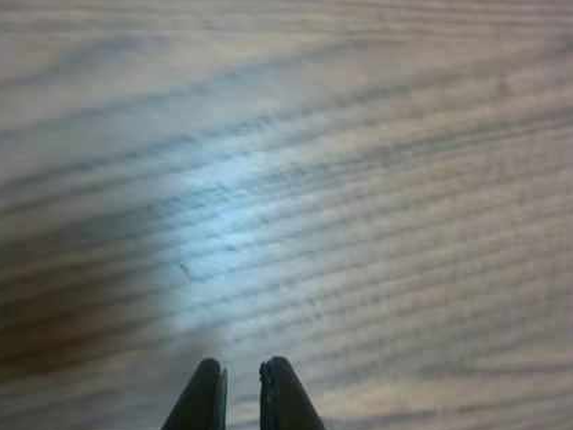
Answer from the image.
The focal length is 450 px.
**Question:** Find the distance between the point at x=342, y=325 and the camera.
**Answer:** The depth of the point at x=342, y=325 is 15.1 cm.

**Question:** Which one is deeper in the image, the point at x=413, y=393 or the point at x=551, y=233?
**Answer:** For the point at x=551, y=233 versus the point at x=413, y=393, the deeper object is the point at x=551, y=233.

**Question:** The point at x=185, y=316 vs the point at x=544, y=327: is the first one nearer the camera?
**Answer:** yes

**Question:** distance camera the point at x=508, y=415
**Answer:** The range from the camera to the point at x=508, y=415 is 17.0 cm.

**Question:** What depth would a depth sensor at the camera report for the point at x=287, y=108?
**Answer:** The depth at the point at x=287, y=108 is 15.3 cm.

